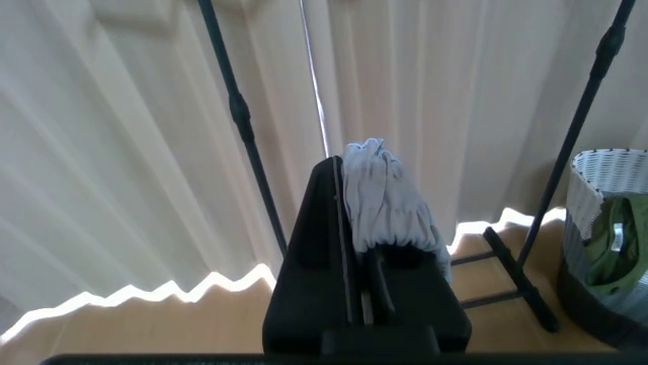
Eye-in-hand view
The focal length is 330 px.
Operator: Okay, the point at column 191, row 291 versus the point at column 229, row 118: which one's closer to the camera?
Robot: the point at column 229, row 118
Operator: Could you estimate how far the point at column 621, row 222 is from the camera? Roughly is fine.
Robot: around 70cm
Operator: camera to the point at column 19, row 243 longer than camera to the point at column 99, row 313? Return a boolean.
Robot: false
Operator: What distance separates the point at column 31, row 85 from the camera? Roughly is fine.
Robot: around 74cm
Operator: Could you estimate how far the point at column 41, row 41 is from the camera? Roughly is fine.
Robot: around 70cm
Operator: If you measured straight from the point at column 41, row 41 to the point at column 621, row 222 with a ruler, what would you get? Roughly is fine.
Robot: around 130cm
